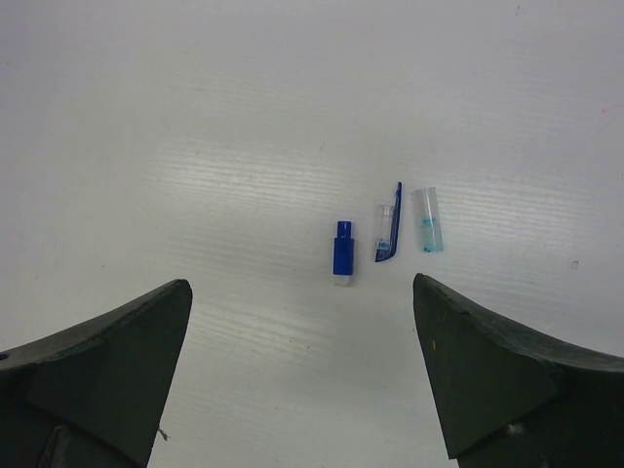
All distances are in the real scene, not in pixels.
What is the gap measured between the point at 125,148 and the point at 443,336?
0.828 feet

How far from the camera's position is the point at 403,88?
0.24 metres

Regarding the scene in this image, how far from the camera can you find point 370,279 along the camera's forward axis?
243 millimetres

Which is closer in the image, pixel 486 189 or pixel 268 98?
pixel 486 189

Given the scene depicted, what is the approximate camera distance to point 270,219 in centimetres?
25.4

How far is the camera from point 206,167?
26.2 centimetres

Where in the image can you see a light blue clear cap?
(427,221)

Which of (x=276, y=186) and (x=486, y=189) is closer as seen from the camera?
(x=486, y=189)

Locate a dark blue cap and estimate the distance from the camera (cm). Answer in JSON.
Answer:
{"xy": [342, 253], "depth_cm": 23.5}

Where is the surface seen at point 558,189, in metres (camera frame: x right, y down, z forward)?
(0.142, -0.027, 0.222)

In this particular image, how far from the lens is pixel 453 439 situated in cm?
10.6

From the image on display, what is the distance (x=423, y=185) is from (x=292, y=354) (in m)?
0.14

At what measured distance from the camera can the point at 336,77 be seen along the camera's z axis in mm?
245

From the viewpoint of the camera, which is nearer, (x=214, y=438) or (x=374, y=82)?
(x=374, y=82)

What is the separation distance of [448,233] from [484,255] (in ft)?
0.08

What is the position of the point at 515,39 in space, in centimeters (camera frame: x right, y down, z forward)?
(11.9, -11.7, 22.6)

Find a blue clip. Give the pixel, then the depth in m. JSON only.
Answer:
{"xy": [388, 234], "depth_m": 0.238}

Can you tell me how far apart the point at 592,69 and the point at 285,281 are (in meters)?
0.22

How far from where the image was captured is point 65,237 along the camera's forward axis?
28.2 centimetres

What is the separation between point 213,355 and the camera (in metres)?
0.26
